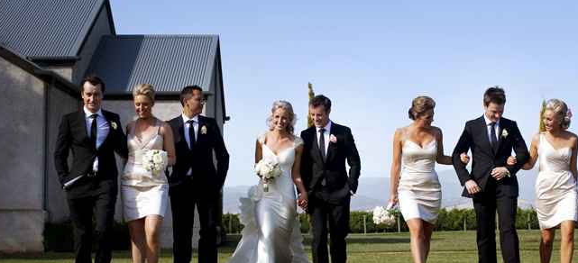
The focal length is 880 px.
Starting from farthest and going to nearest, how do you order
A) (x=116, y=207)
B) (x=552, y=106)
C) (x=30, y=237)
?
(x=116, y=207)
(x=30, y=237)
(x=552, y=106)

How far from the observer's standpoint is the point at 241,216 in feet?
38.3

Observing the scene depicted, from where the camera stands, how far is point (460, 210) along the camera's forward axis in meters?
60.4

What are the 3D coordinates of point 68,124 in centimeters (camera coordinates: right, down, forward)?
(-247, -8, 987)

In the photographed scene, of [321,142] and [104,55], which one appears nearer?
[321,142]

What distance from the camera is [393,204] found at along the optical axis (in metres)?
10.8

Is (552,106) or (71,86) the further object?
(71,86)

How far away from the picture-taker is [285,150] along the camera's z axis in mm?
10971

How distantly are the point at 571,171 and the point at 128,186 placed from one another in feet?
17.6

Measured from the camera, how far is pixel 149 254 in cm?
976

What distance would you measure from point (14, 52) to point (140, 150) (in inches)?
585

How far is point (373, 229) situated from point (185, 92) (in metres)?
49.9

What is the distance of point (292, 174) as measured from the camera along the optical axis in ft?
36.5

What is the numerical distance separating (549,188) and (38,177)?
16.0 meters

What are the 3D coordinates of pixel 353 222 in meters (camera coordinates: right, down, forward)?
(4.40, 6.23, 60.42)

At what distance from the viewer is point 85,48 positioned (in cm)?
3107

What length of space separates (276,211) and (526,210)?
52207 mm

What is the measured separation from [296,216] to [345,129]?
1307 mm

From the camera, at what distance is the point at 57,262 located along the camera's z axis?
17.9 metres

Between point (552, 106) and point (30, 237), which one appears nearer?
point (552, 106)

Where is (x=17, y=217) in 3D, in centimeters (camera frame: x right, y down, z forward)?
(-713, 226, 2321)

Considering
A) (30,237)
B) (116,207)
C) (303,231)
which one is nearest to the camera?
(30,237)

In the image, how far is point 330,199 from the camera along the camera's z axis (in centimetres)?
1086
